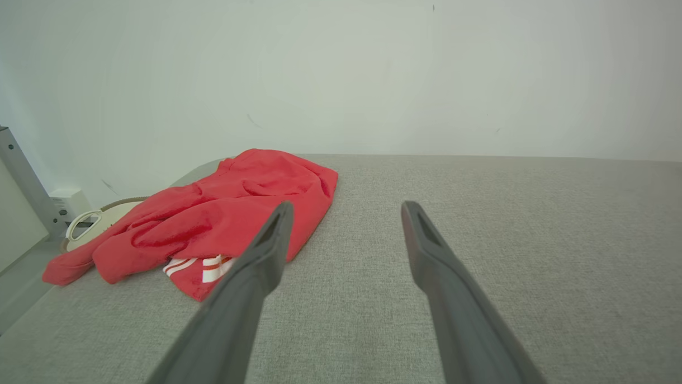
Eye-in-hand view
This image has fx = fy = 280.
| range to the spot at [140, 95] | 60.1 centimetres |
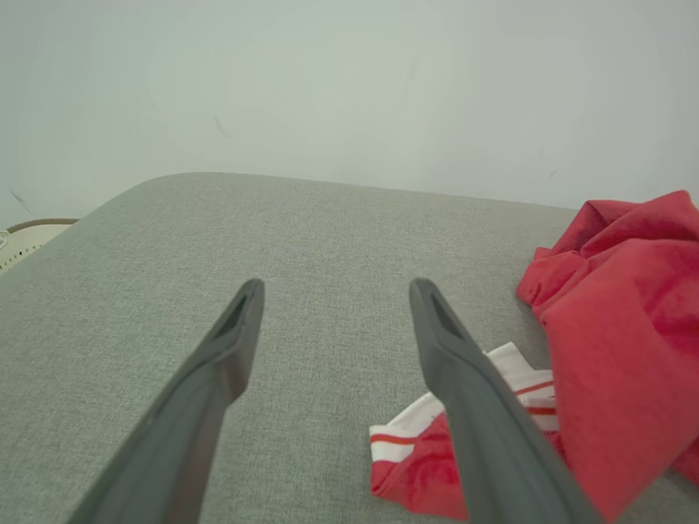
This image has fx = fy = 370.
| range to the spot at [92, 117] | 58.6 centimetres |
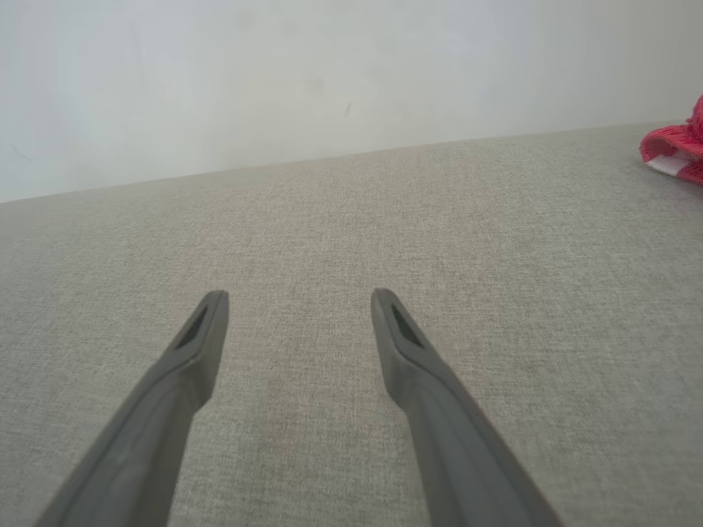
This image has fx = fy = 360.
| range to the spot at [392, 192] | 25.0 centimetres |
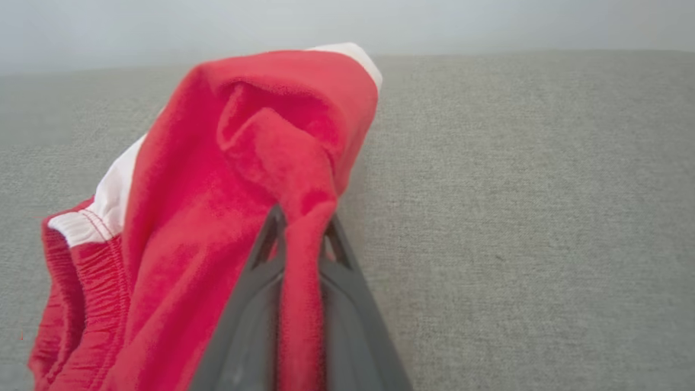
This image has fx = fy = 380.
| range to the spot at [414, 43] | 44.1 centimetres |
